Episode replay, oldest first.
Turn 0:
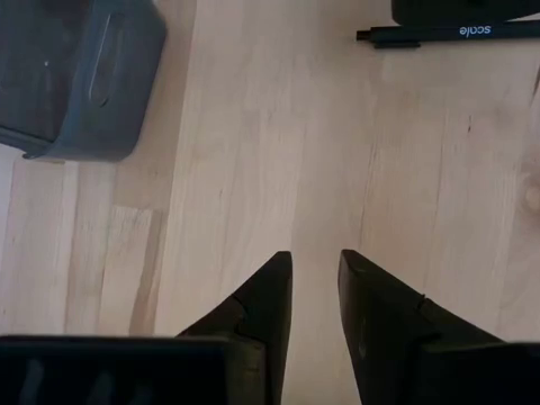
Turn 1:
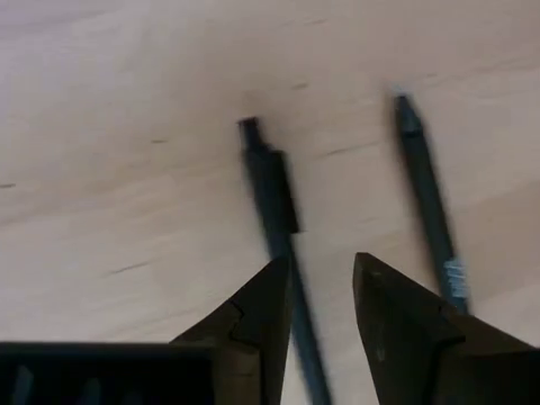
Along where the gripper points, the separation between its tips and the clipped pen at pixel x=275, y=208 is 19mm.
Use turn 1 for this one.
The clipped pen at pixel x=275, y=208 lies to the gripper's left.
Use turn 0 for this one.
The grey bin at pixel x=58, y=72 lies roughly 285mm from the fingertips.
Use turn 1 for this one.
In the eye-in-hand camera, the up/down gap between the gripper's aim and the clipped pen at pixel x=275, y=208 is 13mm up.
